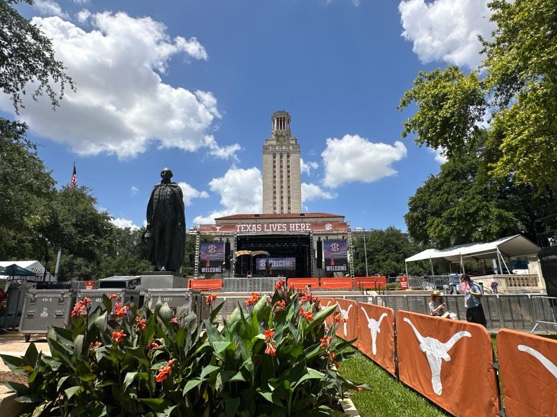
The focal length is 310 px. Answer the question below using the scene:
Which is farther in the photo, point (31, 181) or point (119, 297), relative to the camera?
point (31, 181)

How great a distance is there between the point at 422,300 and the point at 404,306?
28.7 inches

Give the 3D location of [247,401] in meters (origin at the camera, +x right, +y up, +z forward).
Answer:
(-0.22, -1.37, 2.20)

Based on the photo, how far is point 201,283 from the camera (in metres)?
26.6

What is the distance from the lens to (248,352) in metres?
2.22

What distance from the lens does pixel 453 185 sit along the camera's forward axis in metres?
30.7

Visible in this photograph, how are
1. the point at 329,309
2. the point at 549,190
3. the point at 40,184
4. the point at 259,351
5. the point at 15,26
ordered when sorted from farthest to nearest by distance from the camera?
the point at 549,190 > the point at 40,184 > the point at 15,26 > the point at 329,309 > the point at 259,351

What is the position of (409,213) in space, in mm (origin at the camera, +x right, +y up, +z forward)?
(14984, -604, 35719)

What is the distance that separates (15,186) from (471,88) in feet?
60.3

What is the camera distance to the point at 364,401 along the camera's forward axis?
402cm

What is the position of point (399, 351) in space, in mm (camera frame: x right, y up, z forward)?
(1935, -2288, 4992)

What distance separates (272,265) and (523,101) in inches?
1326

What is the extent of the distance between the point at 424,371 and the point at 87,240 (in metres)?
32.2

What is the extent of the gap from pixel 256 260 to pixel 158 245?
106ft

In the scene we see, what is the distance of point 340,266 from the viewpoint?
37.9 metres

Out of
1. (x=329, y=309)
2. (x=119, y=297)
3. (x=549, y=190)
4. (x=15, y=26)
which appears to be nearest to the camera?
(x=329, y=309)

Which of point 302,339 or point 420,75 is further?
point 420,75

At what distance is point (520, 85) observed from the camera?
560 inches

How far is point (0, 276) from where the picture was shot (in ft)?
65.6

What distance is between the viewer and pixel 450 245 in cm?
3212

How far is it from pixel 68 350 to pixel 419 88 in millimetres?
15189

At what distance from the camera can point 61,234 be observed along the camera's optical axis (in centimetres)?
2733

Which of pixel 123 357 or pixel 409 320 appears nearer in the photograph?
pixel 123 357
